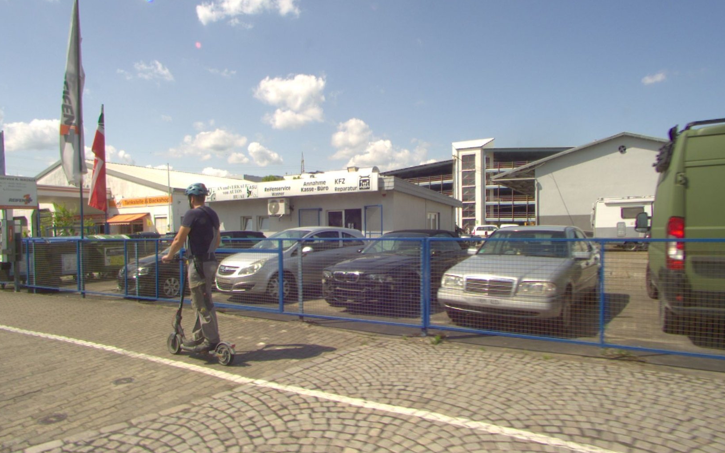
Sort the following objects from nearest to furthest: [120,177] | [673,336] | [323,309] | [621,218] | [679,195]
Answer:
[679,195] → [673,336] → [323,309] → [621,218] → [120,177]

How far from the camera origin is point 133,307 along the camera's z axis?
7932mm

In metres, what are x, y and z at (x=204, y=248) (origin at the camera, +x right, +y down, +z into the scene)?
(-1.74, 0.23, 4.72)

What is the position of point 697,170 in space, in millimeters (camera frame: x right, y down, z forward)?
(3815, -605, 5138)

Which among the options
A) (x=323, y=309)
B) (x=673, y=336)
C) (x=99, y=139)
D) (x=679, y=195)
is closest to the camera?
(x=679, y=195)

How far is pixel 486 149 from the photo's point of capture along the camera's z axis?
256ft

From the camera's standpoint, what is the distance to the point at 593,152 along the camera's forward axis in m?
30.4

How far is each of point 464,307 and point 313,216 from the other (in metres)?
12.6

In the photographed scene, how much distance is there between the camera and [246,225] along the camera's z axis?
19899mm

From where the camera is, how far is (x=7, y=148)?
2002 cm

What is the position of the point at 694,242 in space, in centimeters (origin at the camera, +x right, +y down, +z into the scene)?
(324, 15, 438)

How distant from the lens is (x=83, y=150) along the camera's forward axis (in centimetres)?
946

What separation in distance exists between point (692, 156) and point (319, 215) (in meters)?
13.6

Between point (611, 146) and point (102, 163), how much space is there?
97.9 feet

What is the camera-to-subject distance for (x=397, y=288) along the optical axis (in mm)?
7072

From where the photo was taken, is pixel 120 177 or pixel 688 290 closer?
pixel 688 290

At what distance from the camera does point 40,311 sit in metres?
7.80

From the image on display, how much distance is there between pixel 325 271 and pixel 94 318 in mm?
3975

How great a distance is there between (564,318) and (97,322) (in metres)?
6.99

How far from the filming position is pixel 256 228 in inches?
758

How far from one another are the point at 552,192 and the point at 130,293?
29.5m

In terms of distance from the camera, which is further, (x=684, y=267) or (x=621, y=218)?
(x=621, y=218)

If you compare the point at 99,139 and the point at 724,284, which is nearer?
the point at 724,284
